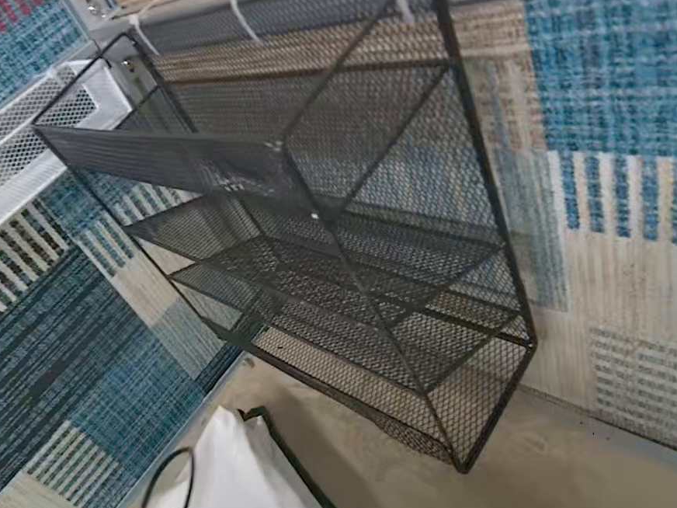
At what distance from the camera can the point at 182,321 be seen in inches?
26.94

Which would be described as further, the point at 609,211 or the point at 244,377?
the point at 244,377

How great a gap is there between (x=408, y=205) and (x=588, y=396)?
22.3 cm

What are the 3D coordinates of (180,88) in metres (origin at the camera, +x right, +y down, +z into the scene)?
(-0.149, -0.142, 0.482)

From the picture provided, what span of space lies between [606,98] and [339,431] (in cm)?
38.2

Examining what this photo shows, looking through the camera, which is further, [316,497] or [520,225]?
[316,497]

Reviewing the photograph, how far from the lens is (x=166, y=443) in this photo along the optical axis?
0.698m

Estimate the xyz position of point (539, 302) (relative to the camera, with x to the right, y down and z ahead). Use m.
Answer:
(0.159, 0.039, 0.446)

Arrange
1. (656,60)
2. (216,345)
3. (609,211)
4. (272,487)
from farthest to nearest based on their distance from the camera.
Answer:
(216,345)
(272,487)
(609,211)
(656,60)

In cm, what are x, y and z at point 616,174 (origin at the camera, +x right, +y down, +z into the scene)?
(16.0, -4.2, 33.3)

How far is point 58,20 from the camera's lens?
522 mm

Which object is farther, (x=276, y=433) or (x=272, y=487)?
(x=276, y=433)

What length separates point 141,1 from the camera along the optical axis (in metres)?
0.489

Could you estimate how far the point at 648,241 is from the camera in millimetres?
350

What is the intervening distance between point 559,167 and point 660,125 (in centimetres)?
6.3

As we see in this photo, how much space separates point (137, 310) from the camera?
632mm

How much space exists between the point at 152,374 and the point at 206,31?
0.429 metres

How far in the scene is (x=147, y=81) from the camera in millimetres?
494

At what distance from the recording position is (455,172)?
0.410 meters

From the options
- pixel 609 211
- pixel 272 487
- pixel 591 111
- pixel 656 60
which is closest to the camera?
pixel 656 60

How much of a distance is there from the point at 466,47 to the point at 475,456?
268 millimetres

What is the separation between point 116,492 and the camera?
0.649 metres

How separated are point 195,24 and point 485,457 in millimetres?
421
